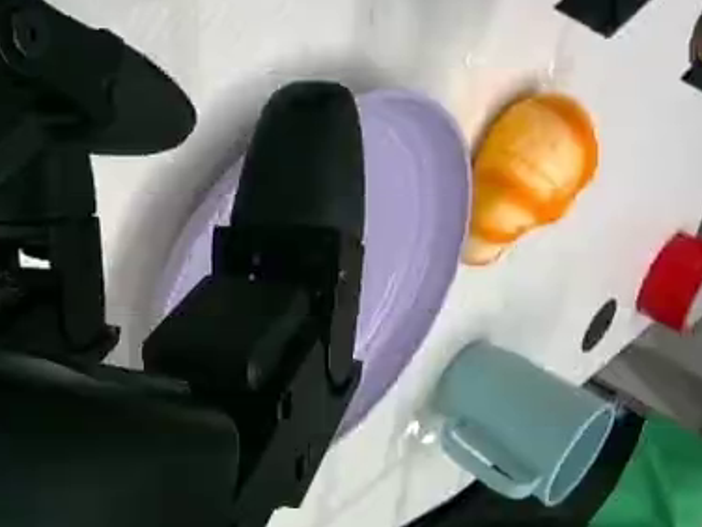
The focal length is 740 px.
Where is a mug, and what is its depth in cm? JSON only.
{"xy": [523, 430], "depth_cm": 46.9}
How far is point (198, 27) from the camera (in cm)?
24.5
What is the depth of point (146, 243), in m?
0.27
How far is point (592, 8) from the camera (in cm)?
27.1
